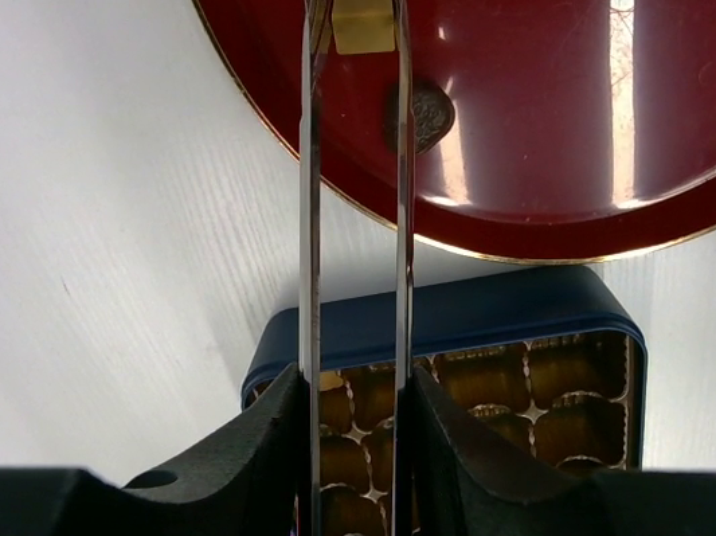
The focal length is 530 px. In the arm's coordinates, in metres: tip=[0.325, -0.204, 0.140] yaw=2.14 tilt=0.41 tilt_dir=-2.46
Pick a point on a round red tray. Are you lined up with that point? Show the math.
Round red tray: pixel (623, 124)
Going straight down, the gripper lands at: (369, 233)
Gap right in the image ≈ 0.111 m
Gap up in the image ≈ 0.054 m
Image right, in the arm's axes = (cos(yaw), sin(yaw)) = (cos(2.14), sin(2.14)) = (-0.539, 0.842)
Image up, in the arm's axes = (-sin(yaw), cos(yaw)) = (-0.842, -0.539)
Move = gap right · image right + gap up · image up = 0.111 · (-0.539, 0.842) + 0.054 · (-0.842, -0.539) = (-0.105, 0.064) m
Goal = tip + move = (0.325, -0.204) + (-0.105, 0.064) = (0.220, -0.140) m
Distance to move = √((-0.105)² + 0.064²) = 0.123 m
Lined up (within 0.02 m)? 0.123 ≥ 0.02, so no
